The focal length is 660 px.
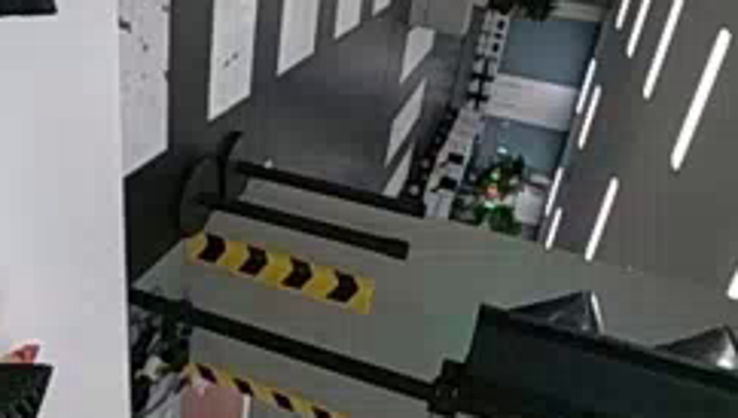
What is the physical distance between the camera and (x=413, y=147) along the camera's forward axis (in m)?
9.334

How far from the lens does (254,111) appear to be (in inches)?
120.90

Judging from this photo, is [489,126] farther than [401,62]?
Yes

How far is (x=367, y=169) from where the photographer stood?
252.75 inches

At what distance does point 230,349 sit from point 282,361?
242 mm

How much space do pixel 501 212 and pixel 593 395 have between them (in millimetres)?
10111

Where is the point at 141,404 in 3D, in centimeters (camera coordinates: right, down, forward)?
(-90.0, 77.3, 254.4)

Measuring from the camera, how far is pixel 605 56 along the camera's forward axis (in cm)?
1263.1

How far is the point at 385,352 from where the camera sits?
8.848ft

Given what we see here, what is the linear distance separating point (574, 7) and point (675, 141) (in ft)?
28.619

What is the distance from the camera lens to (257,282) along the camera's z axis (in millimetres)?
2749

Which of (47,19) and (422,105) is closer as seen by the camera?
(47,19)

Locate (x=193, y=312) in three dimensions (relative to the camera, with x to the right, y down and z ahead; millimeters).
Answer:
(-500, 294, 1839)

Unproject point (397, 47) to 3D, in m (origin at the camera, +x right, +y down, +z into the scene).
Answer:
(0.253, -1.530, 6.275)

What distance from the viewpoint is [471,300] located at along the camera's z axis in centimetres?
270.5

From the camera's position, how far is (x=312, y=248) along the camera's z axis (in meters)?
2.802

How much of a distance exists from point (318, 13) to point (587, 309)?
2.383 metres

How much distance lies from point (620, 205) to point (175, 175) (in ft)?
22.157

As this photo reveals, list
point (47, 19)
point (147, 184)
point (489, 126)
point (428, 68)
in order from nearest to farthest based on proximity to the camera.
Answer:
1. point (47, 19)
2. point (147, 184)
3. point (428, 68)
4. point (489, 126)

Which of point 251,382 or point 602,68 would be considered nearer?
point 251,382

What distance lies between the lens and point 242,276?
9.034 feet

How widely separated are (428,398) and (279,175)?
4.848 ft

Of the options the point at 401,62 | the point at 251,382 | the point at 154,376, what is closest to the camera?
the point at 154,376
